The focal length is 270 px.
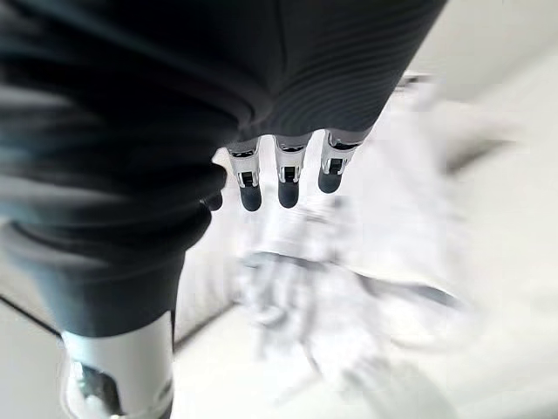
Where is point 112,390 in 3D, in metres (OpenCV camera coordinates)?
(-0.040, 0.044, 0.072)

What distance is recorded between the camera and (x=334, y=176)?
0.18m

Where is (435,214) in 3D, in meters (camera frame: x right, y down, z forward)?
(0.244, -0.012, 0.397)

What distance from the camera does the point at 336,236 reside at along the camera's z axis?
1.415 ft

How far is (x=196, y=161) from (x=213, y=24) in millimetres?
29

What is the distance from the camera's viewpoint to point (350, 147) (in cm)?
14.6

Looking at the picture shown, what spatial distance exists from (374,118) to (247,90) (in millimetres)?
63

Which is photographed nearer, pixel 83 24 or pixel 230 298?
pixel 83 24

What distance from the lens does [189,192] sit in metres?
0.07

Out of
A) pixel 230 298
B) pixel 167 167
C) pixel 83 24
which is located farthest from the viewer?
pixel 230 298

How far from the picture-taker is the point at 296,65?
0.234 feet

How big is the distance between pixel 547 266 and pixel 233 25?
17.04 inches

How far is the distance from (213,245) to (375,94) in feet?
1.79

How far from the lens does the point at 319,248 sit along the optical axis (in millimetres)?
435

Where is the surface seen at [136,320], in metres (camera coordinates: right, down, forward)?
(-0.033, 0.025, 0.071)

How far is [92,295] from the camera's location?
6.2cm

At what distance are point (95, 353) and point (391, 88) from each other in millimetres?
114

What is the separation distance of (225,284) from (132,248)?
0.51 m

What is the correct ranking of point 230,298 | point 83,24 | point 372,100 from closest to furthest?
point 83,24
point 372,100
point 230,298

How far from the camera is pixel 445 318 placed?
34.4 cm

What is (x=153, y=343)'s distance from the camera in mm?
78

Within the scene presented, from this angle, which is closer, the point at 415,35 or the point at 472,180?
the point at 415,35

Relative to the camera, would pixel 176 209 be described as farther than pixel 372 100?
No
